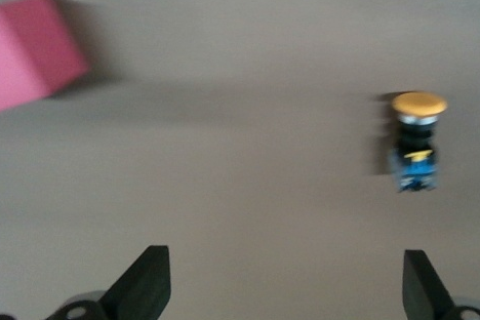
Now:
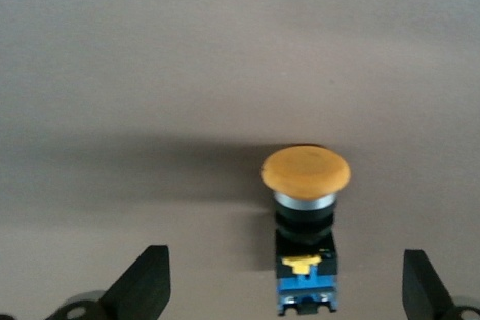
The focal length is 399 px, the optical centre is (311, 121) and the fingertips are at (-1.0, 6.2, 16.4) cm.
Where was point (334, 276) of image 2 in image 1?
[435, 165]
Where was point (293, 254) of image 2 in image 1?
[411, 151]
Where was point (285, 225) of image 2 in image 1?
[407, 133]
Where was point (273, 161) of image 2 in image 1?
[399, 99]
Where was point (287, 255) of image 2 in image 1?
[407, 152]
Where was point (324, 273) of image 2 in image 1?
[430, 163]
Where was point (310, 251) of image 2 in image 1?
[421, 149]
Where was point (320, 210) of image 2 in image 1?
[427, 125]
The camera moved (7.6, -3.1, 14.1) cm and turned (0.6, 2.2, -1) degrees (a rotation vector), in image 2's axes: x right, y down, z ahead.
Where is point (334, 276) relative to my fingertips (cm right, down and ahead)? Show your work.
In image 1: (435, 165)
Lens distortion: small
With the camera's turn undone = (435, 165) rotated by (-0.6, -2.2, 1) degrees = (418, 171)
Parallax in y = 171 - 276 = -105 px
Pixels from centre = 171 - 121 = 50 px
Depth = (focal length * move down - pixels from centre * move ahead) / parallax = (399 * (-3.1) - 50 * 14.1) / (-105) = (-1236.9 - 705) / (-105) = -1941.9 / (-105) = 18.5 cm
Right of the camera = (x - centre x) * depth / focal length = (334 - 311) * 18.5 / 399 = 1.1 cm
Down from the camera = (y - centre y) * depth / focal length = (276 - 121) * 18.5 / 399 = 7.2 cm
From the fingertips = (right, down, depth) - fingertips = (1.1, 7.2, 18.5) - (-1.0, 6.2, 16.4) = (2.1, 1.0, 2.1) cm
Would closing now pinch that exact spot? no
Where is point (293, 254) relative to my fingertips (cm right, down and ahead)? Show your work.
In image 1: (411, 151)
Lens distortion: small
With the camera's turn undone = (411, 151) rotated by (-0.6, -2.2, 1) degrees = (394, 157)
Parallax in x = 394 - 293 = 101 px
Pixels from centre = 394 - 311 = 83 px
Depth = (focal length * move right - pixels from centre * move ahead) / parallax = (399 * 7.6 - 83 * 14.1) / 101 = (3032.4 - 1170.3) / 101 = 1862.1 / 101 = 18.4 cm
Right of the camera = (x - centre x) * depth / focal length = (293 - 311) * 18.4 / 399 = -0.8 cm
Down from the camera = (y - centre y) * depth / focal length = (254 - 121) * 18.4 / 399 = 6.1 cm
From the fingertips = (right, down, depth) - fingertips = (-0.8, 6.1, 18.4) - (-1.0, 6.2, 16.4) = (0.2, -0.1, 2.0) cm
Would closing now pinch that exact spot? no
